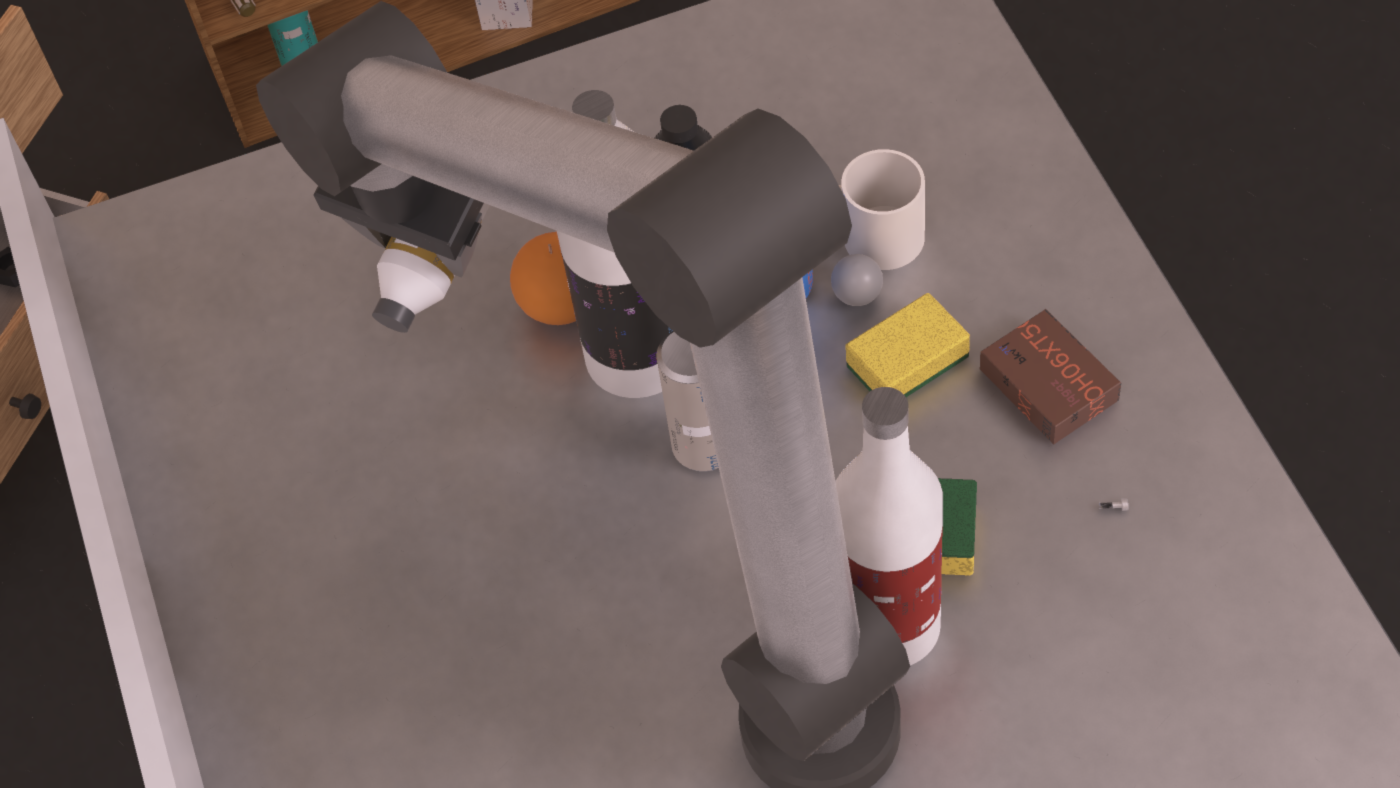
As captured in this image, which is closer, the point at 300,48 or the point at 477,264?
the point at 477,264

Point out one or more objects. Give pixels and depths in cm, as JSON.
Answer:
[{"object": "box", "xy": [1050, 376], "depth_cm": 179.1}, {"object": "mug", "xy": [885, 207], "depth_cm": 192.6}]

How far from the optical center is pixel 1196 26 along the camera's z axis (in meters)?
2.832

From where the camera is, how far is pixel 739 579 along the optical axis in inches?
68.63

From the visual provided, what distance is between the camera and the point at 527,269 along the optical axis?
184.3cm

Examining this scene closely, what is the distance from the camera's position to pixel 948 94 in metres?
1.995

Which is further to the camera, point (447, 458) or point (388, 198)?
point (447, 458)

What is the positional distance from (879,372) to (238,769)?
0.581m

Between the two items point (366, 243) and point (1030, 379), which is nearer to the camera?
point (1030, 379)

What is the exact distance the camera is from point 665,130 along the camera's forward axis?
1840mm

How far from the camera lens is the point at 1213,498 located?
1.749m

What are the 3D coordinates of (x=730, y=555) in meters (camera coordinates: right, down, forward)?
(0.024, 0.125, 1.756)

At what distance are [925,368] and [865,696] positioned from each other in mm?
346

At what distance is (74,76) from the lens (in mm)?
2939

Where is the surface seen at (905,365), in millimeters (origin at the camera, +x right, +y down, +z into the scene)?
(164, -23, 1802)

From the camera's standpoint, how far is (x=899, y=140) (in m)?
1.971

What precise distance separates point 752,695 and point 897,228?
0.464m

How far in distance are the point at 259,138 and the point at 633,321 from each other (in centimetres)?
123.0
